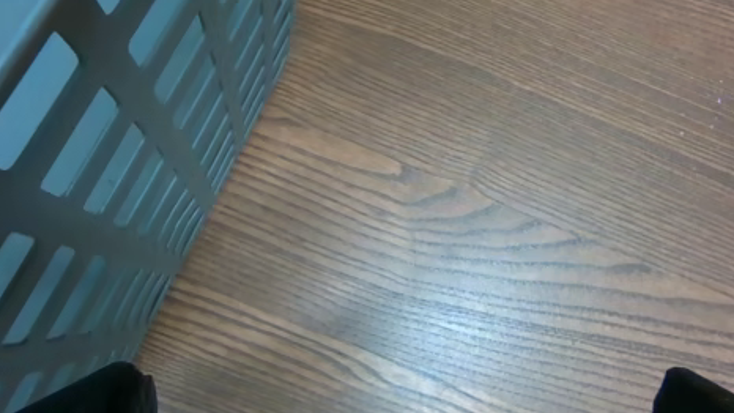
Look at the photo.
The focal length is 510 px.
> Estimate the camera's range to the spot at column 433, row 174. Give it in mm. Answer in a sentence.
The depth of the spot at column 433, row 174 is 346 millimetres.
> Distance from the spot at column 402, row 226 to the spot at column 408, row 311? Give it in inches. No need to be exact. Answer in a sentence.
The spot at column 408, row 311 and the spot at column 402, row 226 are 2 inches apart.
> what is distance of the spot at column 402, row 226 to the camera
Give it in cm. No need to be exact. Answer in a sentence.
The range from the camera to the spot at column 402, row 226 is 34 centimetres.
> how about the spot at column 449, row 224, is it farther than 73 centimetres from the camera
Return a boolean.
false
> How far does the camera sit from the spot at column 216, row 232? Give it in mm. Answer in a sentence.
From the viewpoint of this photo, the spot at column 216, row 232 is 325 millimetres away.
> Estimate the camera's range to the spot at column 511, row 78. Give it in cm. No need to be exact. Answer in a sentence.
The spot at column 511, row 78 lies at roughly 37 centimetres from the camera.
